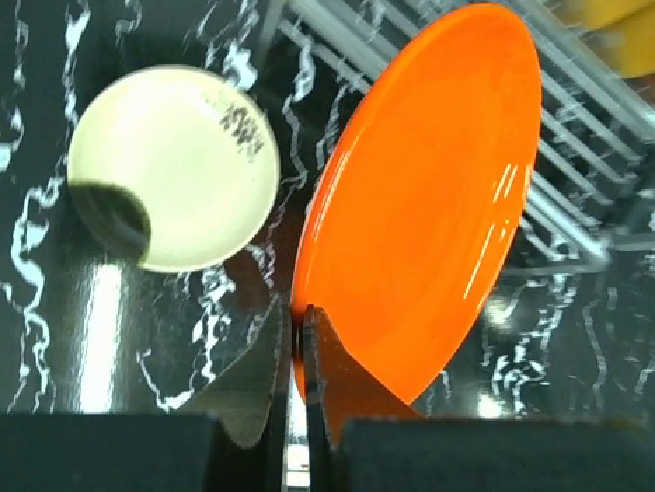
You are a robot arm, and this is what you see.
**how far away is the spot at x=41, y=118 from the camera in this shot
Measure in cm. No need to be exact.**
The depth is 40 cm.

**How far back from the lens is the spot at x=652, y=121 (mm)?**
274 mm.

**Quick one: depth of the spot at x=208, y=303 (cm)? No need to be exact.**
About 42 cm.

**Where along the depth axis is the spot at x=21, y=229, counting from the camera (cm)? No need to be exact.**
It's 39 cm away.

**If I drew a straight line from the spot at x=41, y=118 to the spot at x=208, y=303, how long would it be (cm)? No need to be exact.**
Somewhere around 19 cm.

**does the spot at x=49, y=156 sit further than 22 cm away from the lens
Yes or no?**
Yes.

